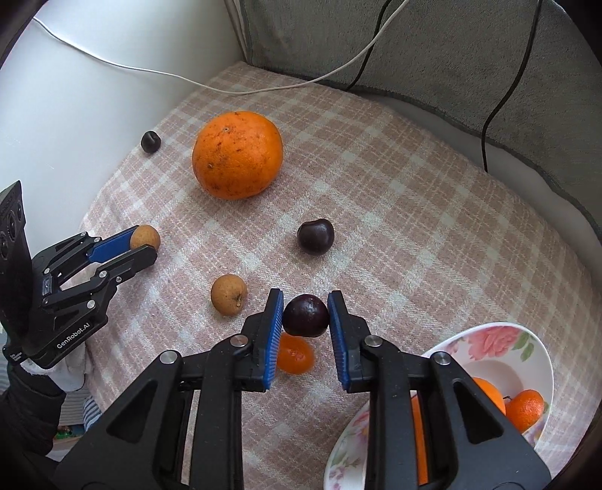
Which of pixel column 365, row 91 and pixel column 481, row 180 is at the greater distance from the camera? Answer in JSON. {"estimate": "pixel column 365, row 91"}
Depth estimate for pixel column 464, row 353, please. I need it in meters. Answer in JSON. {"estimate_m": 0.099}
Pixel column 303, row 94 or pixel column 478, row 305: which one is nearer the camera? Answer in JSON. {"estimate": "pixel column 478, row 305"}
What's the range from the camera to pixel column 359, row 269, in meters? Answer in JSON. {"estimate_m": 0.152}
Depth estimate for pixel column 152, row 337, please. I need it in meters. Answer in JSON. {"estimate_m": 0.149}
For the log: distance between pixel column 464, row 353 and pixel column 303, row 94, in meters? Answer in JSON. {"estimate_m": 0.280}
